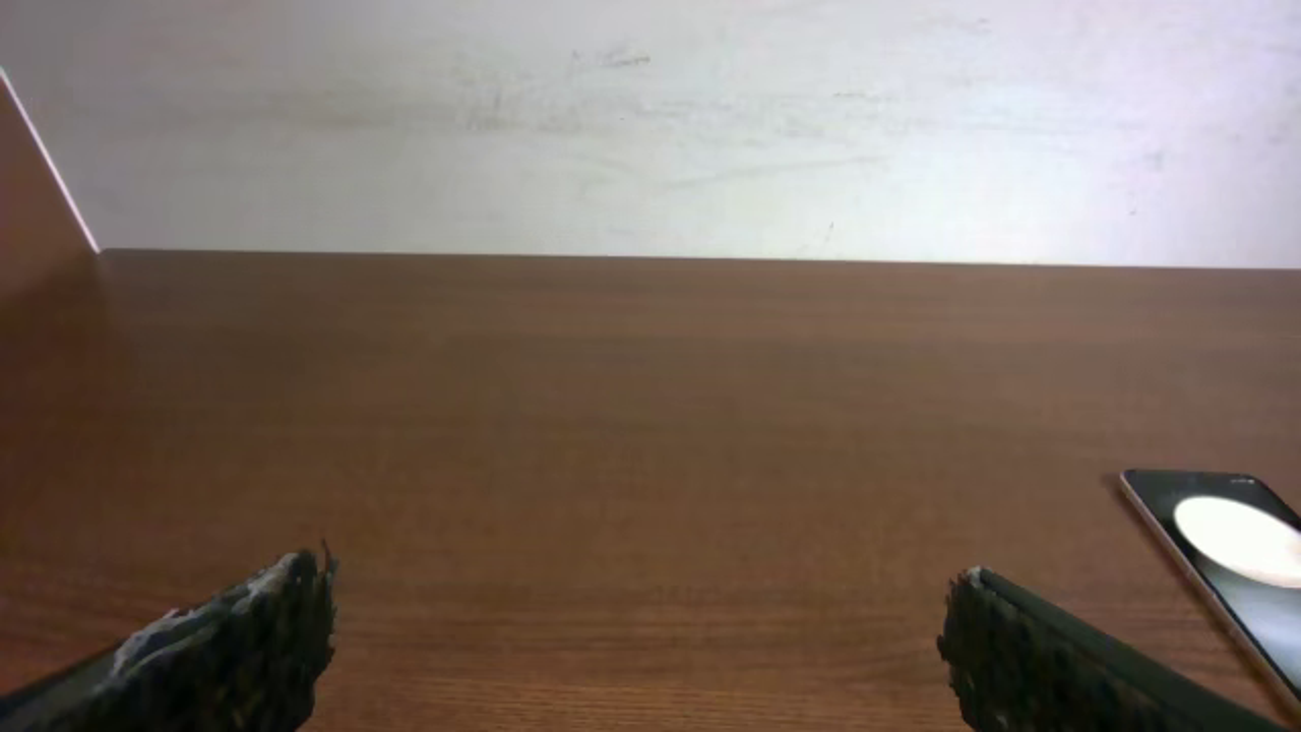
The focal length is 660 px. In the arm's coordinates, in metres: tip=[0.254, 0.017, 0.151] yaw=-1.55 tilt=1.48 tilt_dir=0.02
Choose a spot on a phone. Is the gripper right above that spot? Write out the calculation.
Phone: pixel (1224, 547)
Spot straight below the gripper: below the picture
Error right in the picture ≈ 0.269 m
Error up in the picture ≈ 0.155 m
Picture right, in the arm's axes = (cos(yaw), sin(yaw)) = (cos(-1.55), sin(-1.55)) = (0.021, -1.000)
Picture up, in the arm's axes = (-sin(yaw), cos(yaw)) = (1.000, 0.021)
Move = error right × picture right + error up × picture up = 0.269 × (0.021, -1.000) + 0.155 × (1.000, 0.021) = (0.161, -0.266) m
New position = tip + move = (0.254, 0.017) + (0.161, -0.266) = (0.415, -0.249) m
Distance to move = √(0.161² + (-0.266)²) = 0.311 m
Lined up (within 0.02 m)? 0.311 ≥ 0.02, so no
